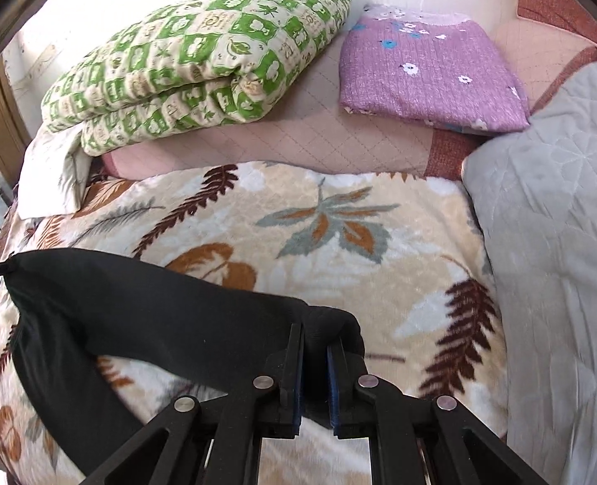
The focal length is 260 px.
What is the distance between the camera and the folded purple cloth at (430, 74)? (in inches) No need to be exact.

10 in, roughly.

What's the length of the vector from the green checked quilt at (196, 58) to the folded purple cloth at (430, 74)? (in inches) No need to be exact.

About 11 in, straight-line.

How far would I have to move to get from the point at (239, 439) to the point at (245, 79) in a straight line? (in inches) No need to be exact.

About 12 in, straight-line.

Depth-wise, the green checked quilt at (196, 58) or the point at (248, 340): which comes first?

The point at (248, 340) is the nearer one.

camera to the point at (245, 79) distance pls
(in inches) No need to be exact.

Looks like 9 in.

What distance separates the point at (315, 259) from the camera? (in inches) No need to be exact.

Somewhere near 11 in.

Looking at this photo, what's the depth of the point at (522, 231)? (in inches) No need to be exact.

Estimated at 7 in.

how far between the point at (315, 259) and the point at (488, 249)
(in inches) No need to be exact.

Estimated: 8 in.

